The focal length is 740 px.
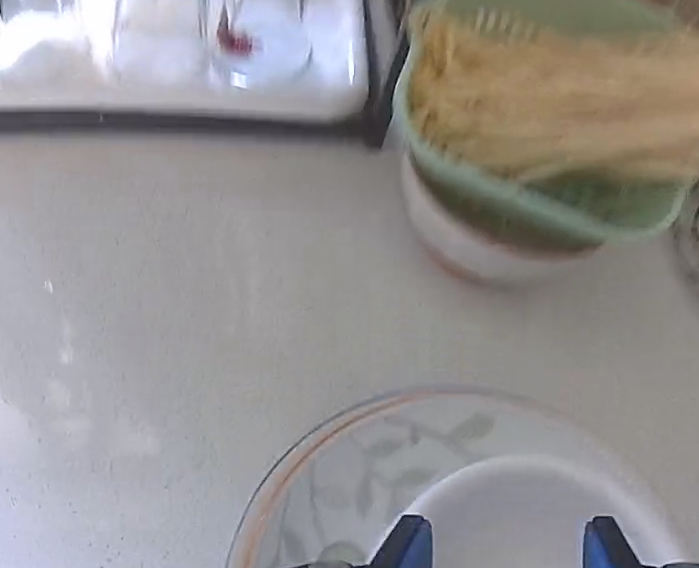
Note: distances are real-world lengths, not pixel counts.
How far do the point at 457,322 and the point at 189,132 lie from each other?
187mm

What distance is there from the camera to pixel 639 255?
0.440 m

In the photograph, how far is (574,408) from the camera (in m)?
0.370

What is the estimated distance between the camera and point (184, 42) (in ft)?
1.432

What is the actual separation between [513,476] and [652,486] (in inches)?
5.72

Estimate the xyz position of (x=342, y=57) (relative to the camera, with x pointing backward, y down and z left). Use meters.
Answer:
(-0.454, -0.141, 0.008)

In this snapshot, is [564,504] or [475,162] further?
[475,162]

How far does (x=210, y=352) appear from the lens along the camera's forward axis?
34.8cm

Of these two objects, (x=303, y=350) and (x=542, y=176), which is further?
(x=303, y=350)

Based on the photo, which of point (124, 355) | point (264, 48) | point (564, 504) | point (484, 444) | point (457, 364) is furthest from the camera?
point (264, 48)

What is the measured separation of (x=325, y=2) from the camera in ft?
1.572

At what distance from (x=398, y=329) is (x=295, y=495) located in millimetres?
126

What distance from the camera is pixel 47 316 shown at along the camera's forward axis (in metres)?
0.340

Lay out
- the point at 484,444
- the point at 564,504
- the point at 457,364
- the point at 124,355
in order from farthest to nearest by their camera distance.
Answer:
the point at 457,364
the point at 124,355
the point at 484,444
the point at 564,504

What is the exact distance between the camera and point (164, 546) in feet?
0.962

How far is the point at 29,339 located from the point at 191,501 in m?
0.110

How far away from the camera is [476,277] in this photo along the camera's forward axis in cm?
38.2

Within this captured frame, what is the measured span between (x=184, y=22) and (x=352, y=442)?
28.6 centimetres

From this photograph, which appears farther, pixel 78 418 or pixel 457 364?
pixel 457 364

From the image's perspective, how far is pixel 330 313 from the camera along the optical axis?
14.70 inches

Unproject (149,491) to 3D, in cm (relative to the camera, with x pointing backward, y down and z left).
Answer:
(-30.5, 8.5, 8.8)

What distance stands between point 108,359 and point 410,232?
175mm

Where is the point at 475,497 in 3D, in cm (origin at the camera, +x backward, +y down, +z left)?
(-24.7, 7.3, -4.2)
